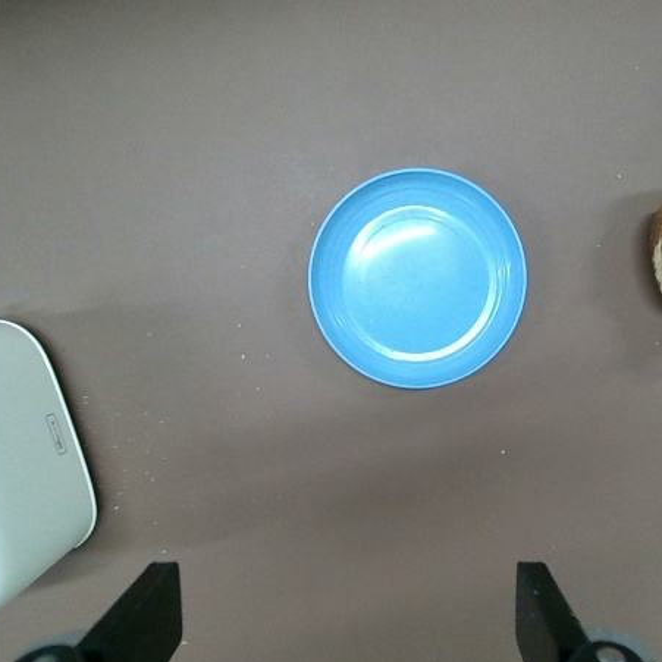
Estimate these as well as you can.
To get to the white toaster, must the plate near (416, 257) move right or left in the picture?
left
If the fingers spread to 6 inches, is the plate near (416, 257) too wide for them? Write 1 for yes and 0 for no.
1
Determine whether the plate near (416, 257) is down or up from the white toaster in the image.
up
